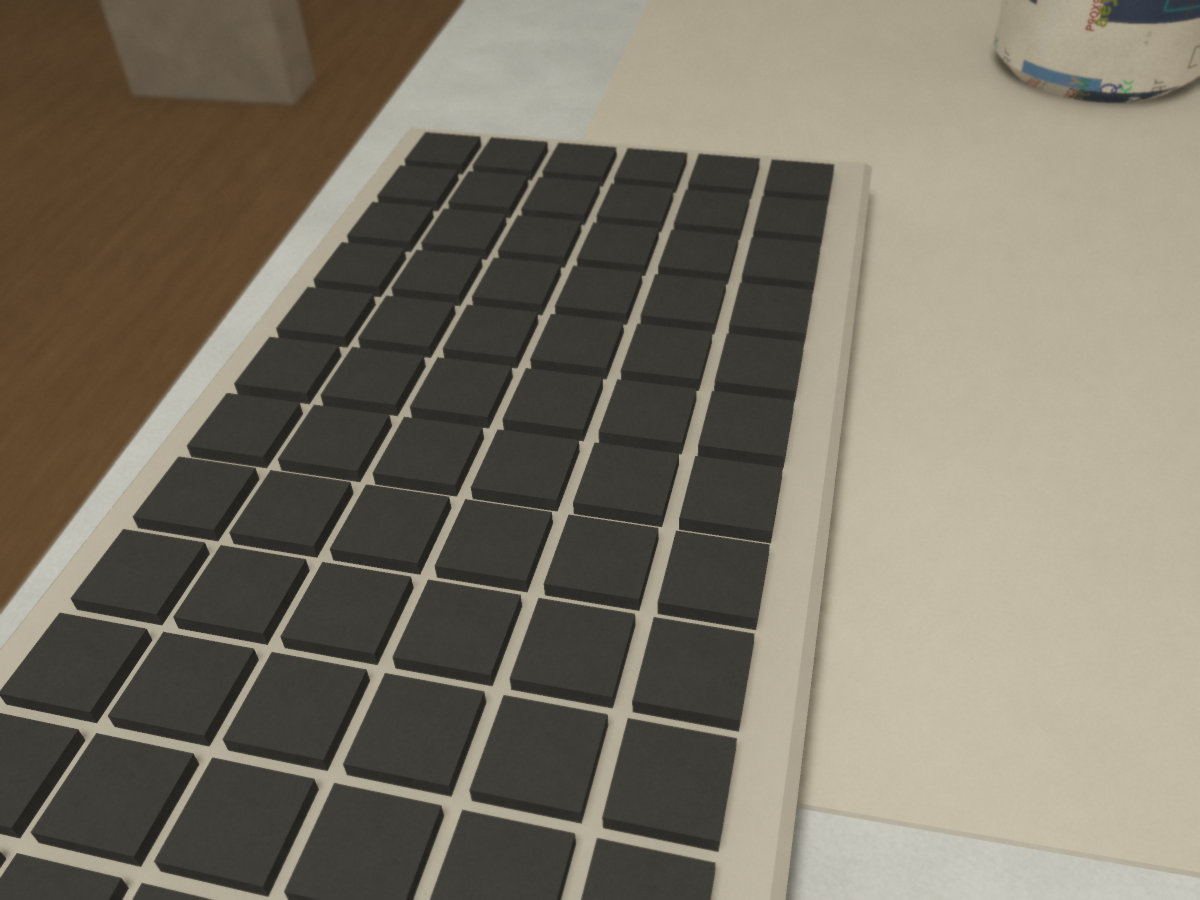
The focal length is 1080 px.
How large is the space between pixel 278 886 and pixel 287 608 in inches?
1.89

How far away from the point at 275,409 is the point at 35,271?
1.65 meters

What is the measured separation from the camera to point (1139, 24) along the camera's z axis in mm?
309

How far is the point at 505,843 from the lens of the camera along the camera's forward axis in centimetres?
14.4

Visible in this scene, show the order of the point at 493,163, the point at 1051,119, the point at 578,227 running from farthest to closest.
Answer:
the point at 1051,119, the point at 493,163, the point at 578,227

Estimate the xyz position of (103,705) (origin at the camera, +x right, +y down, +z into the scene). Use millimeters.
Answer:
(-76, 39, 165)

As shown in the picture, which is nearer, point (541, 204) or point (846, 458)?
point (846, 458)

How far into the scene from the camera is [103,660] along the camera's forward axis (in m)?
0.17

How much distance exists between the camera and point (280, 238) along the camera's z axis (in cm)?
168.3

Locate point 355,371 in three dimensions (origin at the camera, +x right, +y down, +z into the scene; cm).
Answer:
(-5.0, -1.6, 22.0)

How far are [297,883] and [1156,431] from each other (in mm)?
185

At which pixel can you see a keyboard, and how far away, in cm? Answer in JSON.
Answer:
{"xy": [467, 554], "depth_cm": 18.3}

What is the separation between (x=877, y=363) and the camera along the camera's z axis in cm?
24.3

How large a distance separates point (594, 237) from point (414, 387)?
0.06m

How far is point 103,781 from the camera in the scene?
15.3 cm

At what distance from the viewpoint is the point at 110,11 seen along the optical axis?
1.97 m

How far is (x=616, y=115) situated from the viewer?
0.34 meters

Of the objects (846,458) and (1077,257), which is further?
(1077,257)
